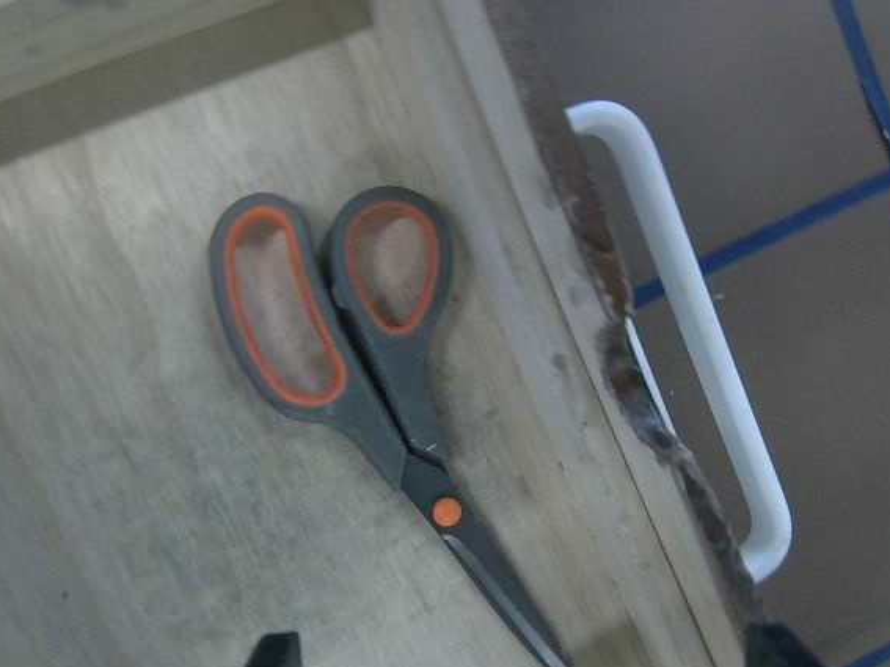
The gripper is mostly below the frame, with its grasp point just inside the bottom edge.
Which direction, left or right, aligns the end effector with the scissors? left
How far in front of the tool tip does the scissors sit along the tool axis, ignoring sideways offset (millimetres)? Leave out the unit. 80
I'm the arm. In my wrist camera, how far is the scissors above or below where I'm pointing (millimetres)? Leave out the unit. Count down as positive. -44
